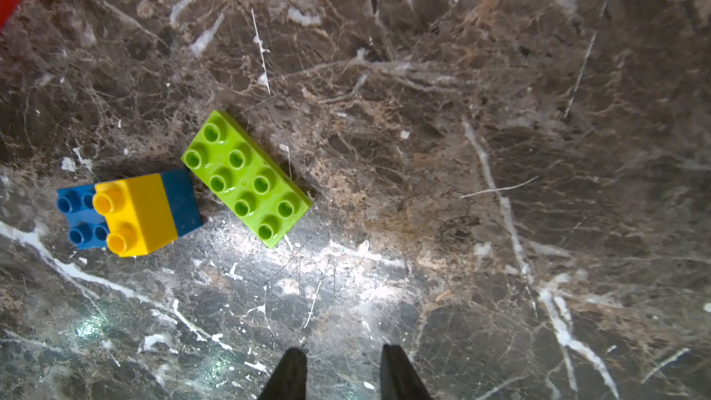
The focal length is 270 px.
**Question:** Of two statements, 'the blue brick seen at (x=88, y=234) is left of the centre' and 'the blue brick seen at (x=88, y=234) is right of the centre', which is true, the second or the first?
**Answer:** The first

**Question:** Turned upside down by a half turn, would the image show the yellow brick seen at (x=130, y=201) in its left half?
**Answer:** No

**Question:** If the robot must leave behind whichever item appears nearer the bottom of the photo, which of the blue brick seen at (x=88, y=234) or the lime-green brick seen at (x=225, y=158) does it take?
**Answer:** The lime-green brick

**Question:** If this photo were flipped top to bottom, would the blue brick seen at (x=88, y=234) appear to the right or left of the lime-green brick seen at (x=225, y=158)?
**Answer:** Left

